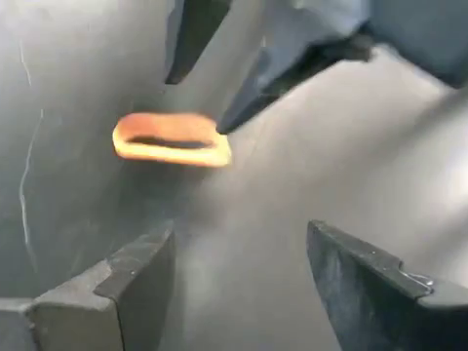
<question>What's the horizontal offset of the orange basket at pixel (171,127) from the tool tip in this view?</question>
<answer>Left by 0.038 metres</answer>
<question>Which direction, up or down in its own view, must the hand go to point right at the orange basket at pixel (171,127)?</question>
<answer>Up</answer>
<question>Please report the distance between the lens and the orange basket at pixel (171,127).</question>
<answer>0.204 metres</answer>
